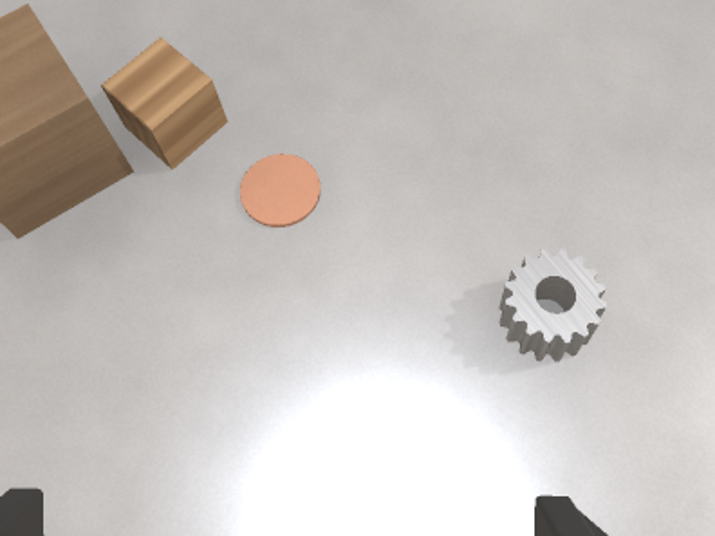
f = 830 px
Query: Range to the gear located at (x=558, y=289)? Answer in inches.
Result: 8.6 in.
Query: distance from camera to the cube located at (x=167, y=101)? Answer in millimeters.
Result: 233 mm.
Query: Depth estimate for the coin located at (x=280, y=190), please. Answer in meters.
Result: 0.243 m.
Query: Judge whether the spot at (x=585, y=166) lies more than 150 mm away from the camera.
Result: Yes.
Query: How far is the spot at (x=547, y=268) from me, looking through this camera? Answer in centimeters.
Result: 21.2 cm.
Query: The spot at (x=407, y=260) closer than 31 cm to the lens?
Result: Yes.
